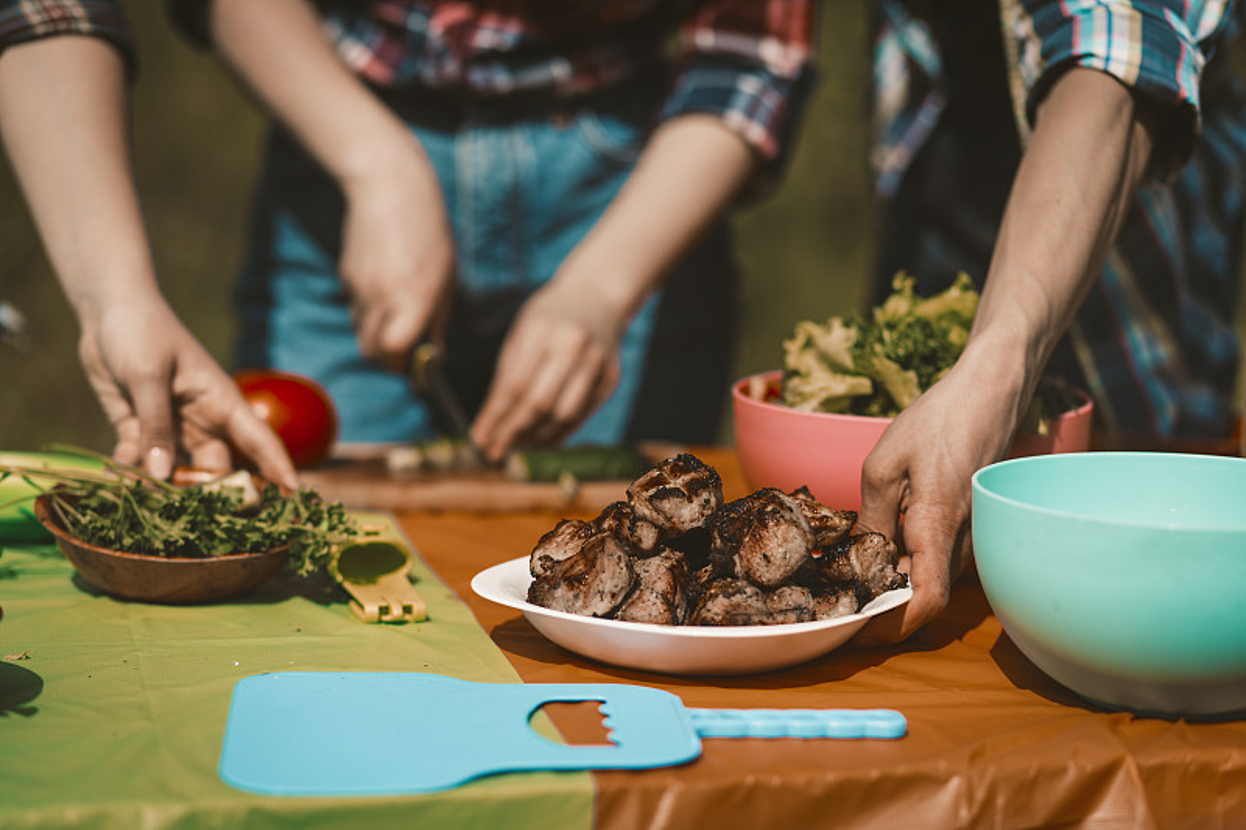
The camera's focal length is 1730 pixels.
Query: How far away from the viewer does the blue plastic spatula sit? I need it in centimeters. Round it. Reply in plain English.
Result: The range from the camera to the blue plastic spatula is 83 cm.
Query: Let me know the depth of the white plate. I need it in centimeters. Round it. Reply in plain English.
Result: Looking through the camera, the white plate is about 88 cm away.
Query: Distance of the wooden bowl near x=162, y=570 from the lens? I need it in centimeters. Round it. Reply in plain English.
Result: The z-distance from the camera to the wooden bowl near x=162, y=570 is 100 cm.
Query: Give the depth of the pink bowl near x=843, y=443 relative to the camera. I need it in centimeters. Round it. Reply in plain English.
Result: The z-distance from the camera to the pink bowl near x=843, y=443 is 108 cm.
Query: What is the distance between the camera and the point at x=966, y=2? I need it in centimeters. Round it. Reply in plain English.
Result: The camera's distance to the point at x=966, y=2 comes out to 149 cm.
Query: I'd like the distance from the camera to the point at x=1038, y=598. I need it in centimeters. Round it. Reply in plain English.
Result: The point at x=1038, y=598 has a depth from the camera of 87 cm.
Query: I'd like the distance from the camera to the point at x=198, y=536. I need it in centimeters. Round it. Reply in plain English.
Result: In camera coordinates, the point at x=198, y=536 has a depth of 102 cm.
